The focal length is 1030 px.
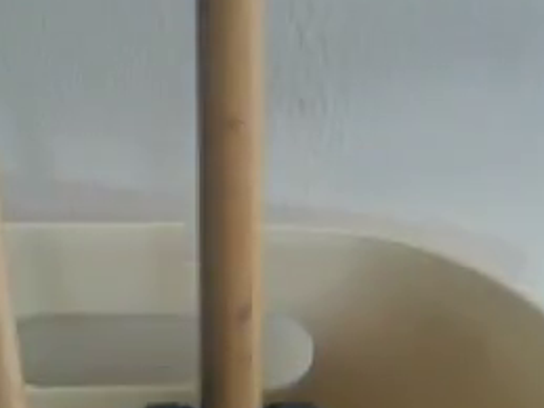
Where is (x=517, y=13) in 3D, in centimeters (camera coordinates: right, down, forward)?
(4.7, -3.6, 20.2)

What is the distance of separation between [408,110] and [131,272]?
0.249ft

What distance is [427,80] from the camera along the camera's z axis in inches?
8.43

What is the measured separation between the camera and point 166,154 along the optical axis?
235mm

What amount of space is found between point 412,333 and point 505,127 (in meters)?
0.05

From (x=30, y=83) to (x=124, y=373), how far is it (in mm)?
82

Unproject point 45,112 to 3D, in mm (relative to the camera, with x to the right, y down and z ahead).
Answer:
(-51, -21, 231)

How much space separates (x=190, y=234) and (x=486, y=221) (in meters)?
0.07

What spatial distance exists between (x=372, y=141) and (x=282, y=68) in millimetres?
27

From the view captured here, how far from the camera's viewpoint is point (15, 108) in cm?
23.1

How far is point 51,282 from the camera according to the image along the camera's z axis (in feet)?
0.80

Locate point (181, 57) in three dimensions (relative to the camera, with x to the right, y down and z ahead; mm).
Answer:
(-19, -31, 218)

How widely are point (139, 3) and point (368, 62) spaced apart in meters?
0.05

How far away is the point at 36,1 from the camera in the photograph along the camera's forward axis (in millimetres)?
212

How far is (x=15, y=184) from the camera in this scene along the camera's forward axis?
24.6 cm

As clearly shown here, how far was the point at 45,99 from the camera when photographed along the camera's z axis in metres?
0.23

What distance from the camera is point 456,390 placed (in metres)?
0.23

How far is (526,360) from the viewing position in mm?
220
